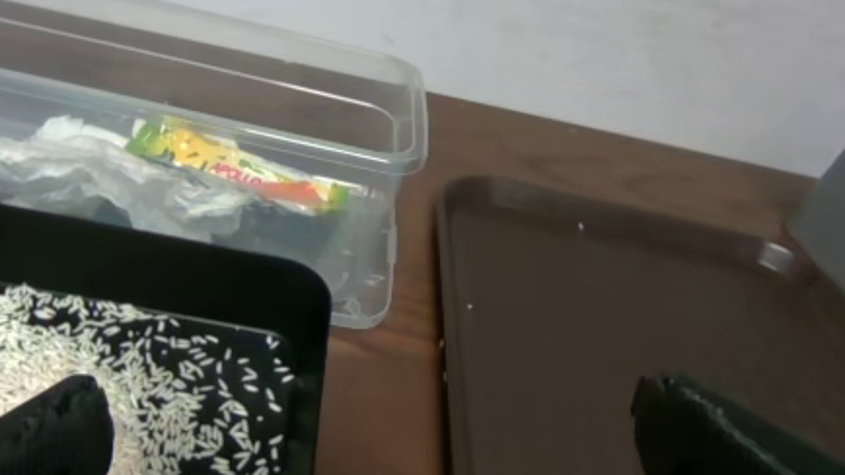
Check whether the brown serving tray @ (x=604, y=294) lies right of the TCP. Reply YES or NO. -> YES
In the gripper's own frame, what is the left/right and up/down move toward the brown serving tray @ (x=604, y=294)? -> right by 152 millimetres, down by 172 millimetres
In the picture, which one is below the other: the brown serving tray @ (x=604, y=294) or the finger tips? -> the finger tips
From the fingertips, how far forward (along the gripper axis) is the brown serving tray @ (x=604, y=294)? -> 263 millimetres
